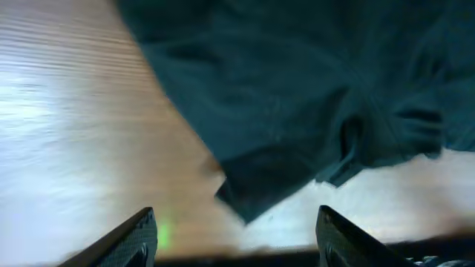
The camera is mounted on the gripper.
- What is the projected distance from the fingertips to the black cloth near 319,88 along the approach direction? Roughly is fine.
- I'd say 0.07 m.
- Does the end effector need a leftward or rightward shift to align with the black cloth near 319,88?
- The black cloth near 319,88? right.
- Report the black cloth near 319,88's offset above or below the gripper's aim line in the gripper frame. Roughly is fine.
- About 0.03 m up.
